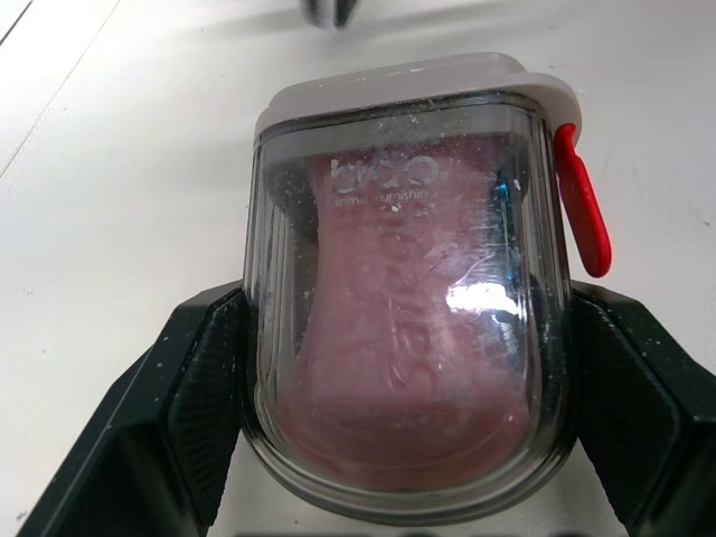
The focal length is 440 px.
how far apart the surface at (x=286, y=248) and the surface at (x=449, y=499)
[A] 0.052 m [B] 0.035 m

A

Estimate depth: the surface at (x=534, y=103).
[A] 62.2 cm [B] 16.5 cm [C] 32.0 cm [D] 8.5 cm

D

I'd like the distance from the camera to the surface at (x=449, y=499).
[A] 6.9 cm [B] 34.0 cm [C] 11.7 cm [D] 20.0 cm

A

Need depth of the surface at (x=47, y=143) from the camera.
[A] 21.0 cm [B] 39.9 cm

A

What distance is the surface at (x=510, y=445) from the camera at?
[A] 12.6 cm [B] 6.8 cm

B

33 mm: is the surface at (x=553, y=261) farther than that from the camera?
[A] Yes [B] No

A

